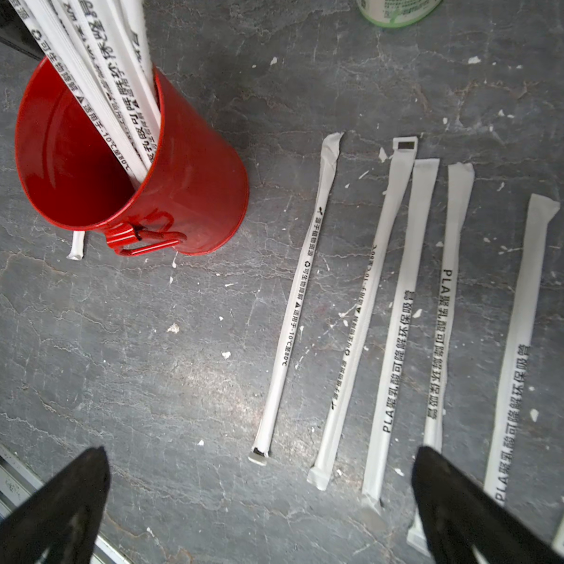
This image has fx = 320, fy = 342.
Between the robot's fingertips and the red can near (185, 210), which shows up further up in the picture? The red can near (185, 210).
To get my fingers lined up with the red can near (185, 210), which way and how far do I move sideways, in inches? Left 1.8in.
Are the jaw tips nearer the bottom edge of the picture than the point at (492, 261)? Yes.
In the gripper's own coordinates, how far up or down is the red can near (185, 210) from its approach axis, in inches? Up 1.6in.
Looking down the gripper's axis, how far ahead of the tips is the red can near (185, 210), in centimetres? 11.6cm.
